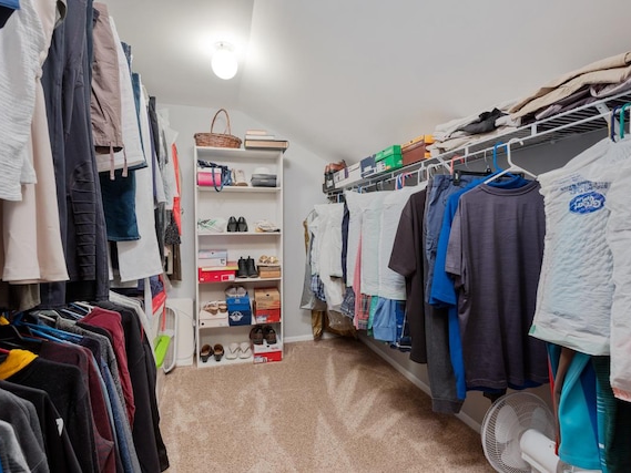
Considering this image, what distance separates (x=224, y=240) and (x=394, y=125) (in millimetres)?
1763

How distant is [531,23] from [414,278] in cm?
98

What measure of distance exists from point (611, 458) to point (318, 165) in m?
2.72

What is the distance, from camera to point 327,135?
8.28 ft

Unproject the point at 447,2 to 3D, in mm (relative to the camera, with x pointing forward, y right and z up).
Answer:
(1099, 454, 807)

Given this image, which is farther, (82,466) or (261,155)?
(261,155)

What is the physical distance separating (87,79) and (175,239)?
1685 millimetres

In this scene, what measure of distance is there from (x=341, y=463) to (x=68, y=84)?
5.96 feet

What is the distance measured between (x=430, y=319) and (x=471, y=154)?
0.73 metres

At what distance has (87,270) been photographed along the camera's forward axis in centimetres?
71

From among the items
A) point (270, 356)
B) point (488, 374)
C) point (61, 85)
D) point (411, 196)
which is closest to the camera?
point (61, 85)

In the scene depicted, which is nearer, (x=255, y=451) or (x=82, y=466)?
(x=82, y=466)

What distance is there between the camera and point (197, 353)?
8.54 ft

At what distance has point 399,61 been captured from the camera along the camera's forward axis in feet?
4.67

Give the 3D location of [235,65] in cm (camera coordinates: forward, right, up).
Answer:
(182, -47, 100)

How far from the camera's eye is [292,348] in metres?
2.94

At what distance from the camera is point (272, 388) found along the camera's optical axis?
224 cm

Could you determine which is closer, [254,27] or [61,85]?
[61,85]

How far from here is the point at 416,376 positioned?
7.53 ft

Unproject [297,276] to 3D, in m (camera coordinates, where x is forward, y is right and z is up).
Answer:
(3.10, -0.18, -0.40)

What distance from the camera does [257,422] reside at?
6.05ft

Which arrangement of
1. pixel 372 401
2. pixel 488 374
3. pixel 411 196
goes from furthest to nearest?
pixel 372 401 → pixel 411 196 → pixel 488 374

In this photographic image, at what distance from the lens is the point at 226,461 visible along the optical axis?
5.05ft
